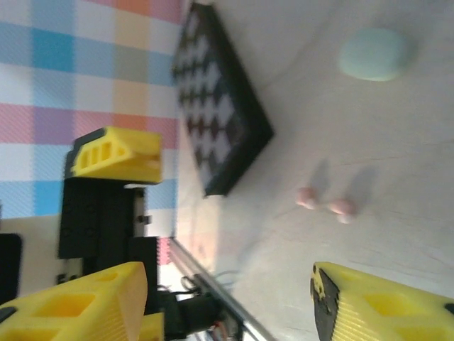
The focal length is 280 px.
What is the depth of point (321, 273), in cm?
8.2
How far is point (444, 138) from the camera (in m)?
0.211
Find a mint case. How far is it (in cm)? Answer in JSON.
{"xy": [374, 55], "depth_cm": 23.3}
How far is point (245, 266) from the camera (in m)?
0.460
